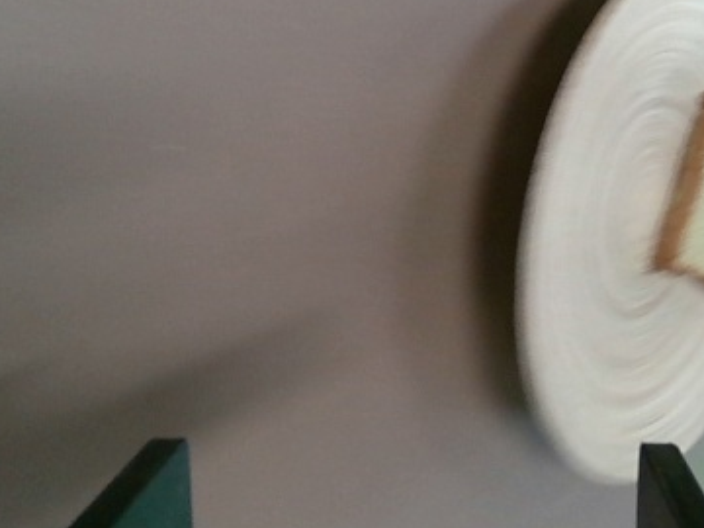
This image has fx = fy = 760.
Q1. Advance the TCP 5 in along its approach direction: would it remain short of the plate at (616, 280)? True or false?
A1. true

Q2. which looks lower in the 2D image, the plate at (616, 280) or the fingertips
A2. the fingertips

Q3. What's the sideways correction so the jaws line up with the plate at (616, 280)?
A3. 9.2 cm right

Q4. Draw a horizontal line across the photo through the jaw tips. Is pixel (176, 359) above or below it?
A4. above

